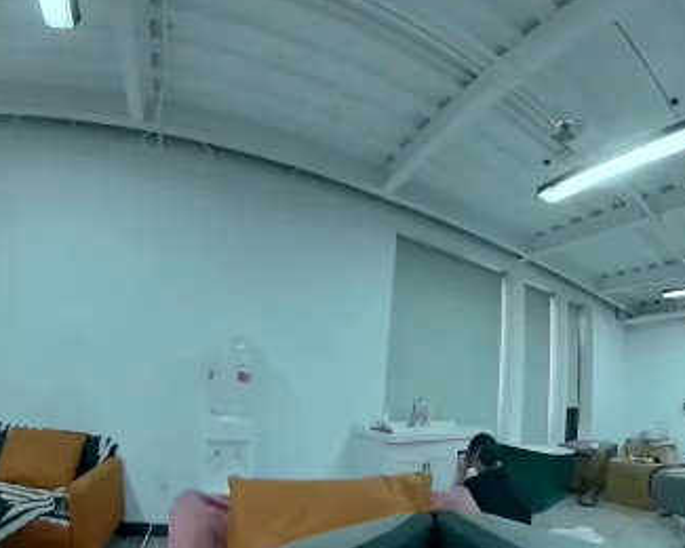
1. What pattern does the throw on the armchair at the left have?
The throw has black and white stripes.
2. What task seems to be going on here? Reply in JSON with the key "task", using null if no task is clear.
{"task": null}
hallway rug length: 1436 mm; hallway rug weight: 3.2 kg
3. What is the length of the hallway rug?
The hallway rug is 1436 mm long.
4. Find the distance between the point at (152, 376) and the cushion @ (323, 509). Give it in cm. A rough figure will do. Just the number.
210
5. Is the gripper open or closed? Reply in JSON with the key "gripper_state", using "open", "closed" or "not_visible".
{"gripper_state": "not_visible"}
